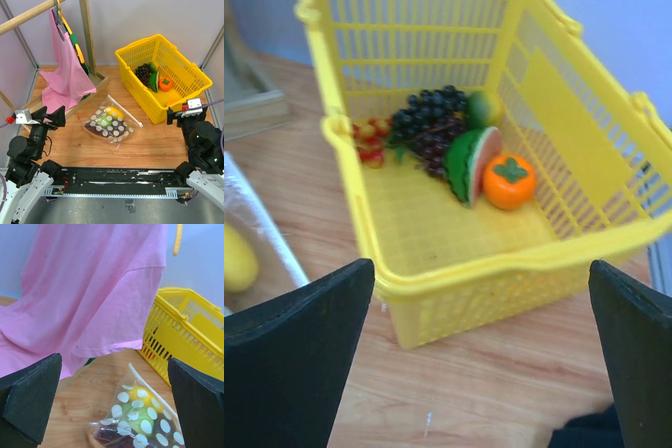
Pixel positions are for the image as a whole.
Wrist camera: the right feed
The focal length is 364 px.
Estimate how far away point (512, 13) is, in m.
0.550
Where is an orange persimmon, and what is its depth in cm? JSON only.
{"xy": [510, 182], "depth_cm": 52.7}
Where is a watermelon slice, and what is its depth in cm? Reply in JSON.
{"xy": [472, 163], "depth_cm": 52.7}
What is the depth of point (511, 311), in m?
0.429
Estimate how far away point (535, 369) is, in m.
0.437
